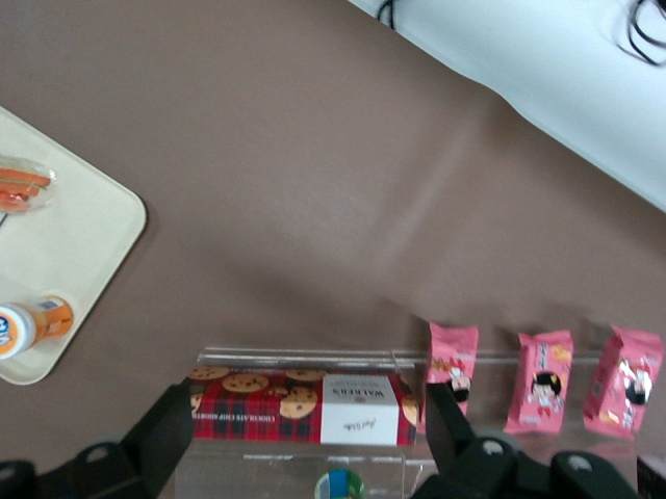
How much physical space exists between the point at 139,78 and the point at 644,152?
60.1 centimetres

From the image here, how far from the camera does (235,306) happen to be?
48.5 centimetres

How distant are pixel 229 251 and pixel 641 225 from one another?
0.516 m

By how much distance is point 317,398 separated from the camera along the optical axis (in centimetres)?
38.8

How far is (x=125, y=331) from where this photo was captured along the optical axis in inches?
18.93

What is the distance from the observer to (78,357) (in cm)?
47.9

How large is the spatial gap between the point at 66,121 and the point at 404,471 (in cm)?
58.4

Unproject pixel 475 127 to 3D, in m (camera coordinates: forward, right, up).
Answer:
(0.491, 0.169, 0.151)

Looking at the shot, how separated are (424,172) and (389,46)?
0.158 meters

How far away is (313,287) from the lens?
0.488 meters

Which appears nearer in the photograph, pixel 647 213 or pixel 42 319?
pixel 42 319

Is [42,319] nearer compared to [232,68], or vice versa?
[42,319]

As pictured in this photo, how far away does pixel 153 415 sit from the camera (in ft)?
0.386

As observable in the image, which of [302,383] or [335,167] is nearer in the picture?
[302,383]

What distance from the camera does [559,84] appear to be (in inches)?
17.95

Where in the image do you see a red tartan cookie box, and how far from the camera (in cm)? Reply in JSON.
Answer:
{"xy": [301, 408], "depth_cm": 37.7}

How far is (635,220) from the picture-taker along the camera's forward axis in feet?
1.645

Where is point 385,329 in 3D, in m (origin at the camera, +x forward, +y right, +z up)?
(0.492, 0.059, -0.097)
